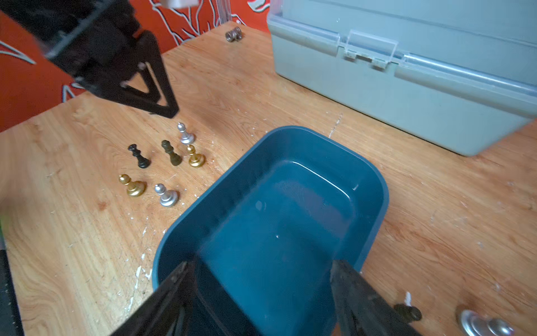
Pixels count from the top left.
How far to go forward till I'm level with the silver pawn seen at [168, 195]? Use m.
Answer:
Around 0.168 metres to go.
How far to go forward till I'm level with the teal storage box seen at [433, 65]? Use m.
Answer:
Around 0.213 metres to go.
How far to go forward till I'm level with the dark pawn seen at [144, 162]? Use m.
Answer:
Around 0.228 metres to go.
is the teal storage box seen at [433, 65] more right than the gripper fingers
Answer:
Yes.
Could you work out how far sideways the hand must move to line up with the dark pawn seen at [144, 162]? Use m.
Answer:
About 0.208 metres to the left.
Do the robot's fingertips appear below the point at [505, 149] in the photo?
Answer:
Yes.
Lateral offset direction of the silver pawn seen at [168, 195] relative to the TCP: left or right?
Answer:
Left, judging by the image.
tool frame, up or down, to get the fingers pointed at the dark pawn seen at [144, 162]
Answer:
In the gripper frame, pointing straight at the dark pawn seen at [144, 162] requires the gripper to move down.
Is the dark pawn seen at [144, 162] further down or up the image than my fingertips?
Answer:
In the image, the dark pawn seen at [144, 162] appears further up.
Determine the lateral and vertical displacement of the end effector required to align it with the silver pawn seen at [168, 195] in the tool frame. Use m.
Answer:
It's 0.142 metres to the left and 0.077 metres down in the gripper's frame.
